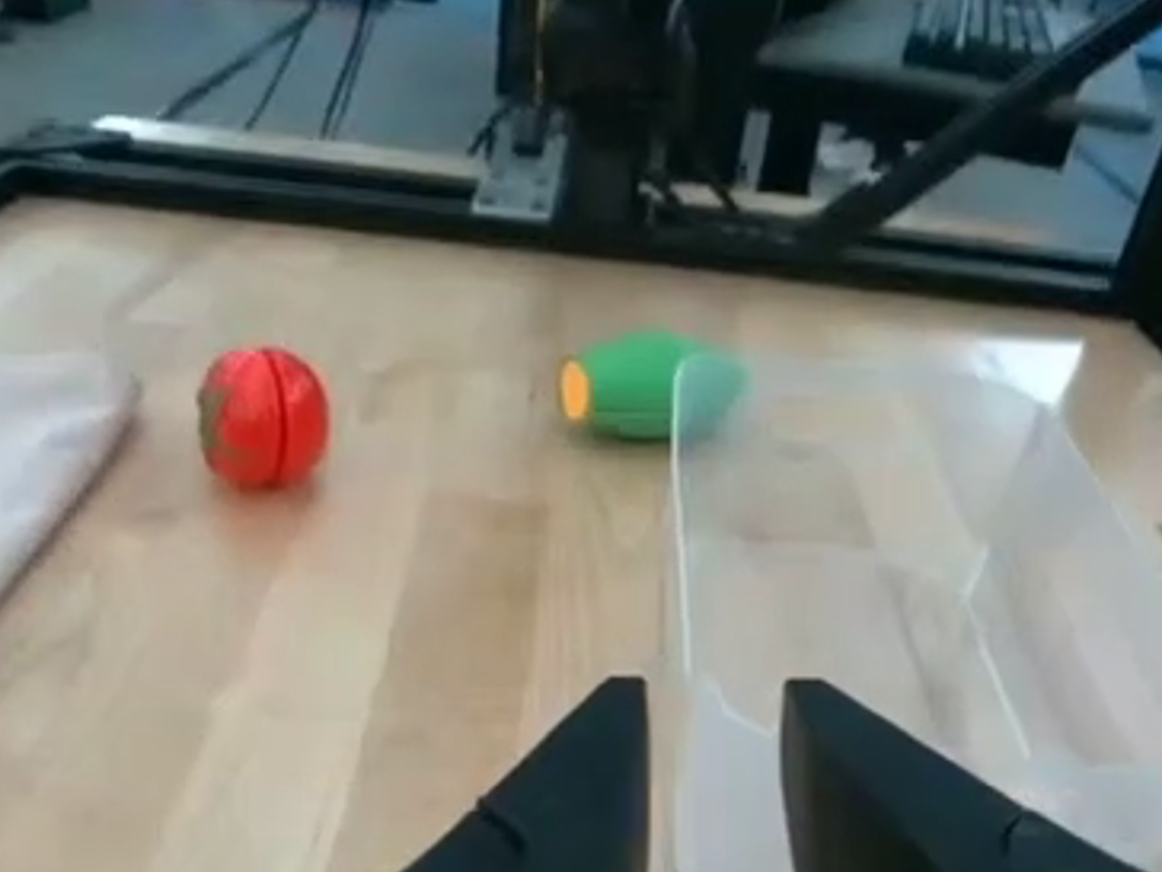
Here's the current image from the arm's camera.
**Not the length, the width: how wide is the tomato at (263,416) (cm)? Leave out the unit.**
4.8

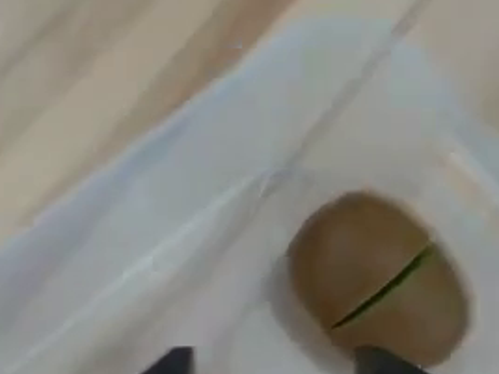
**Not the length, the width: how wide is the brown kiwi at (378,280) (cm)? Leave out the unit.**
6.4

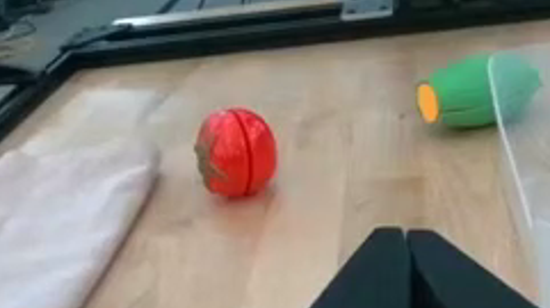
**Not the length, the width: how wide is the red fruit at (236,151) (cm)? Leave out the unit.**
4.8

